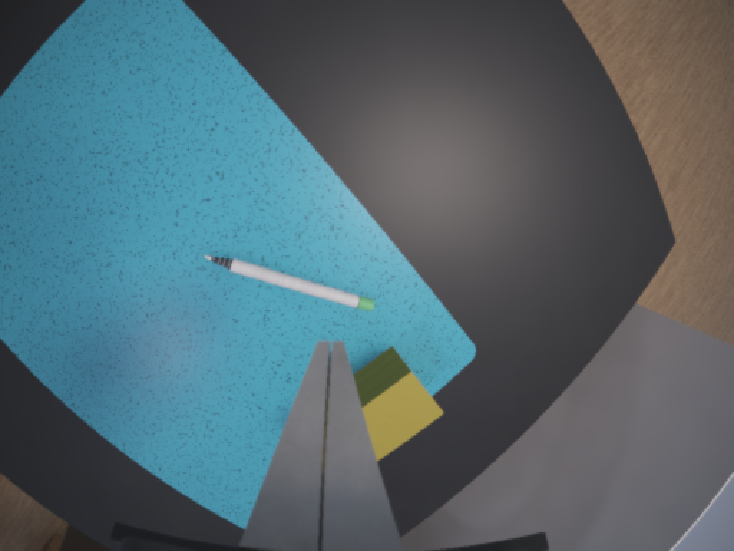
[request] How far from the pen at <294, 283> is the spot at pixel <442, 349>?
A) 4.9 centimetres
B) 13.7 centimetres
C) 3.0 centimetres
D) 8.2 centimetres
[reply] B) 13.7 centimetres
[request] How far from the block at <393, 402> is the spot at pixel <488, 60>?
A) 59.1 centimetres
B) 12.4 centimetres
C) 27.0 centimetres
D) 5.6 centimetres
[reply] C) 27.0 centimetres
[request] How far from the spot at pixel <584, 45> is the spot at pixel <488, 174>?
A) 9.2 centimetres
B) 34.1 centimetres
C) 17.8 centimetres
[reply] C) 17.8 centimetres
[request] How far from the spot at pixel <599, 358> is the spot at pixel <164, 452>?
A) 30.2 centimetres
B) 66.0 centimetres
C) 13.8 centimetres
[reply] B) 66.0 centimetres
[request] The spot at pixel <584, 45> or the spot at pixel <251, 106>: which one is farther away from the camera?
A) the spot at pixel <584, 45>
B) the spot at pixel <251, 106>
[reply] A) the spot at pixel <584, 45>
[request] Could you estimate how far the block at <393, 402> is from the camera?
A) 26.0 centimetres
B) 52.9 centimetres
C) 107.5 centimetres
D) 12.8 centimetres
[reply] A) 26.0 centimetres
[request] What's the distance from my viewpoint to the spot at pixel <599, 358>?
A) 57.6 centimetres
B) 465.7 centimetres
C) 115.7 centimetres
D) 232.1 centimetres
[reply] A) 57.6 centimetres
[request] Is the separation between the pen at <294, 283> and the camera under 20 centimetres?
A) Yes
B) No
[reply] B) No
